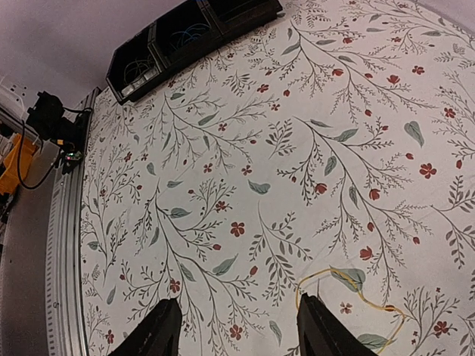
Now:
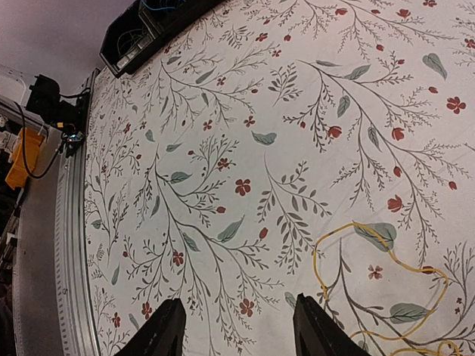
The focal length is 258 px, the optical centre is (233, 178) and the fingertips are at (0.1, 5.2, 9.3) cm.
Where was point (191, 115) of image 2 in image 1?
[193, 155]
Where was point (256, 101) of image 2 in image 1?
[253, 152]
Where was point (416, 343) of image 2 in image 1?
out of view
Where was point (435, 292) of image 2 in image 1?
[395, 326]
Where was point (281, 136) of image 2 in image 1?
[274, 187]
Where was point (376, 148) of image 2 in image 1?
[354, 205]
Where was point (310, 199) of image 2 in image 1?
[295, 245]
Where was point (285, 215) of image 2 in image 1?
[273, 257]
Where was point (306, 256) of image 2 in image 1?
[289, 292]
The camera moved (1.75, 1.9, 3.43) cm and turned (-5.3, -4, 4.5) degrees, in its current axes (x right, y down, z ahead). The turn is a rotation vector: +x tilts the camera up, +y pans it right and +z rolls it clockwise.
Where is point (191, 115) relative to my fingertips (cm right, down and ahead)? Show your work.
Same point in image 1: (193, 155)
Lens distortion: too large to triangulate
Depth ≈ 30.8 cm
Right of the camera ≈ -5.2 cm
Down from the camera ≈ -7.7 cm
Offset = (right, down, depth) − fingertips = (-5.2, -7.7, 30.8) − (0.1, 5.2, 9.3) = (-5.3, -12.9, 21.5) cm
If I closed now, would that point be between the fingertips? no
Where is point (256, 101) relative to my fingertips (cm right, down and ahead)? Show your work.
Same point in image 1: (253, 152)
Lens distortion: too large to triangulate
Depth ≈ 25.9 cm
Right of the camera ≈ 2.3 cm
Down from the camera ≈ -7.9 cm
Offset = (right, down, depth) − fingertips = (2.3, -7.9, 25.9) − (0.1, 5.2, 9.3) = (2.2, -13.1, 16.6) cm
If I closed now, would that point be between the fingertips? no
